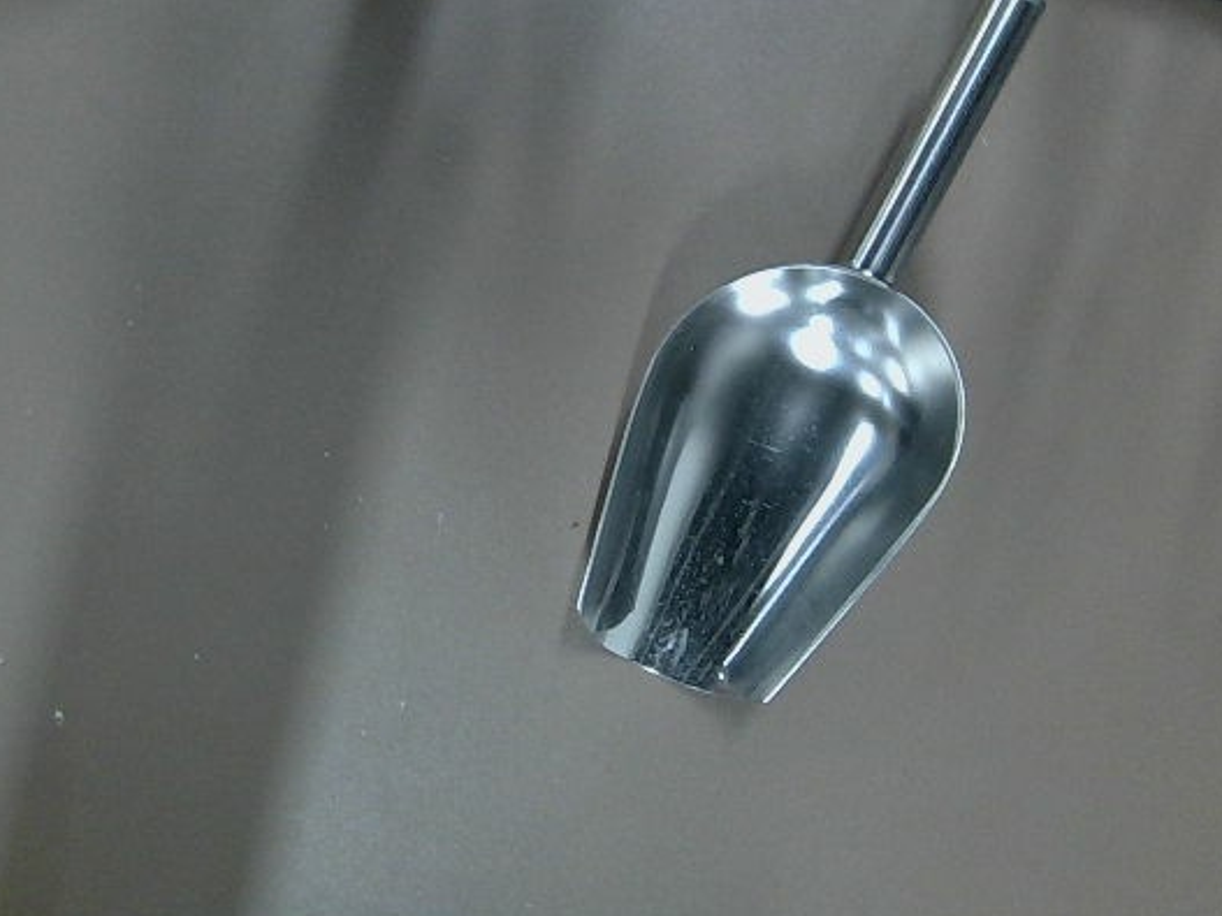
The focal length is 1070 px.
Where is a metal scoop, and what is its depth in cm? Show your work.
Position in the image: (794, 427)
Endpoints: (760, 271), (961, 432)
Size in pixels = sqrt((961 - 760)^2 + (432 - 271)^2) = 258 px
Actual size ≈ 7.8 cm
Depth = focal length * actual size / size in pixels = 1070 * 7.8 / 258 = 32.3 cm
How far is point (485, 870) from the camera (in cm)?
36.1
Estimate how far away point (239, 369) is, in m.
0.356
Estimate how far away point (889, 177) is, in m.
0.325
